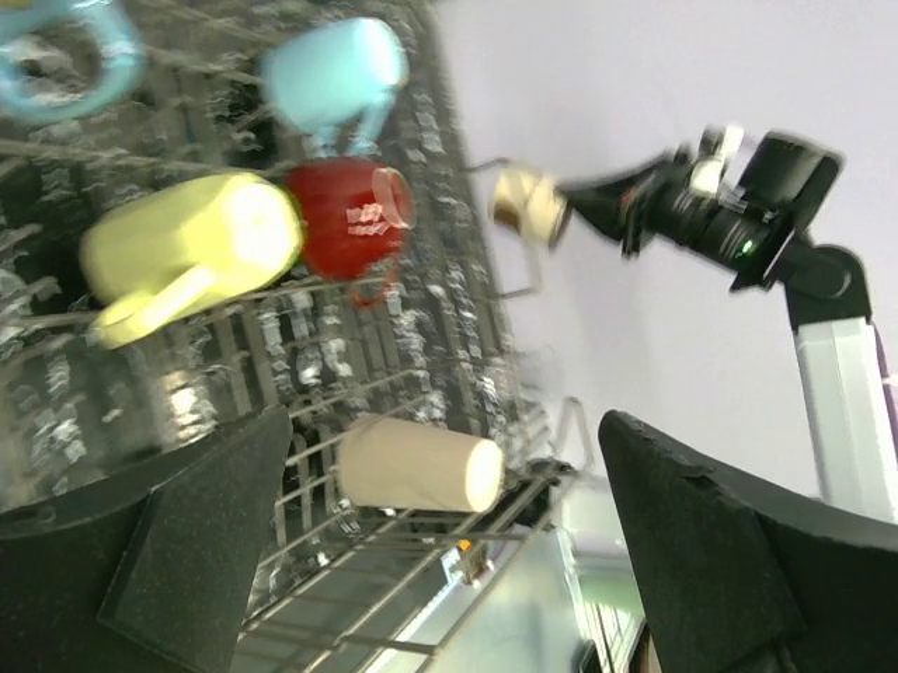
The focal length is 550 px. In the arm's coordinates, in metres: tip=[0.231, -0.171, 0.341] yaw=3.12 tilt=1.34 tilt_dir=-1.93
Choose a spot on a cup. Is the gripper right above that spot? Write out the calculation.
Cup: pixel (354, 202)
Spot straight below the gripper: (4, 460)
Gap right in the picture ≈ 0.166 m
Gap up in the picture ≈ 0.225 m
Picture right, in the arm's axes = (cos(yaw), sin(yaw)) = (cos(3.12), sin(3.12)) = (-1.000, 0.022)
Picture up, in the arm's axes = (-sin(yaw), cos(yaw)) = (-0.022, -1.000)
Move = gap right × picture right + gap up × picture up = 0.166 × (-1.000, 0.022) + 0.225 × (-0.022, -1.000) = (-0.171, -0.221) m
Goal = tip + move = (0.231, -0.171) + (-0.171, -0.221) = (0.060, -0.392) m
Distance to move = √((-0.171)² + (-0.221)²) = 0.279 m
Lined up (within 0.02 m)? 0.279 ≥ 0.02, so no
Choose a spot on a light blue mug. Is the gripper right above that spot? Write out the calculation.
Light blue mug: pixel (338, 73)
Spot straight below the gripper: (4, 460)
Gap right in the picture ≈ 0.135 m
Gap up in the picture ≈ 0.337 m
Picture right, in the arm's axes = (cos(yaw), sin(yaw)) = (cos(3.12), sin(3.12)) = (-1.000, 0.022)
Picture up, in the arm's axes = (-sin(yaw), cos(yaw)) = (-0.022, -1.000)
Move = gap right × picture right + gap up × picture up = 0.135 × (-1.000, 0.022) + 0.337 × (-0.022, -1.000) = (-0.142, -0.334) m
Goal = tip + move = (0.231, -0.171) + (-0.142, -0.334) = (0.089, -0.505) m
Distance to move = √((-0.142)² + (-0.334)²) = 0.363 m
Lined up (within 0.02 m)? 0.363 ≥ 0.02, so no
